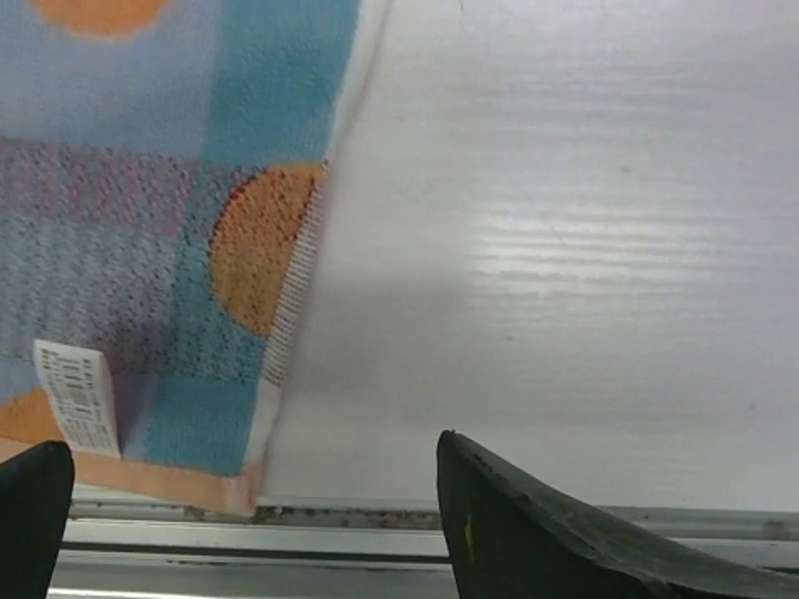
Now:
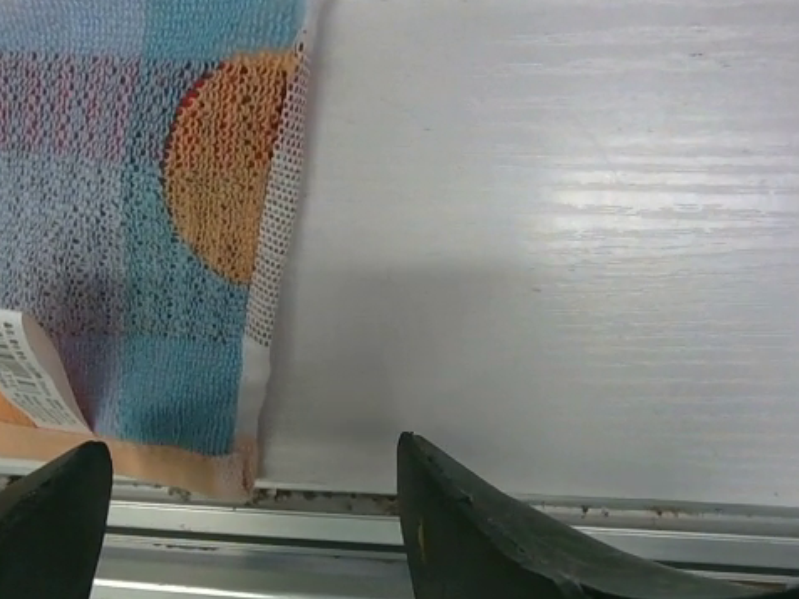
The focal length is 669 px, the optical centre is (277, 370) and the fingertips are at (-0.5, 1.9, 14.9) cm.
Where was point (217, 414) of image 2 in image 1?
[232, 441]
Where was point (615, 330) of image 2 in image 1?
[563, 359]
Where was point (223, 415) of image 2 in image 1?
[237, 443]
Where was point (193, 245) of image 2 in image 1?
[225, 303]
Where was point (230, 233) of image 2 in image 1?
[256, 295]
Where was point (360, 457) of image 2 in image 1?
[353, 477]
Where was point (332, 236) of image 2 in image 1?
[334, 289]
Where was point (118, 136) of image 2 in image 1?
[175, 217]
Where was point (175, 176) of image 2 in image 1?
[219, 251]
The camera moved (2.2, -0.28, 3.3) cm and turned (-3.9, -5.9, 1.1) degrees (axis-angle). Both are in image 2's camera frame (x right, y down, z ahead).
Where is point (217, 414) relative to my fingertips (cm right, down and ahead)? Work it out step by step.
Same point in image 1: (232, 441)
Lens distortion: small
Without the rotation = (232, 441) rotated by (3.9, 5.9, -1.1) degrees = (302, 395)
Parallax in x = 302 - 217 = 85 px
Pixels from centre = 302 - 277 = 25 px
Depth = (focal length × move right - pixels from centre × move ahead) / parallax = (669 × 2.2 - 25 × 3.3) / 85 = (1471.8 - 82.5) / 85 = 1389.3 / 85 = 16.3 cm
Right of the camera = (x - centre x) × depth / focal length = (217 - 277) × 16.3 / 669 = -1.5 cm
Down from the camera = (y - centre y) × depth / focal length = (414 - 370) × 16.3 / 669 = 1.1 cm
From the fingertips = (right, down, depth) - fingertips = (-1.5, 1.1, 16.3) - (-0.5, 1.9, 14.9) = (-1.0, -0.8, 1.4) cm
Between the fingers? no
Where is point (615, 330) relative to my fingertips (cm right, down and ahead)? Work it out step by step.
Same point in image 1: (563, 359)
Lens distortion: too large to triangulate
Depth by eye ≈ 13.3 cm
Right of the camera = (x - centre x) × depth / focal length = (615 - 277) × 13.3 / 669 = 6.7 cm
Down from the camera = (y - centre y) × depth / focal length = (330 - 370) × 13.3 / 669 = -0.8 cm
From the fingertips = (right, down, depth) - fingertips = (6.7, -0.8, 13.3) - (-0.5, 1.9, 14.9) = (7.2, -2.7, -1.6) cm
Between the fingers? no
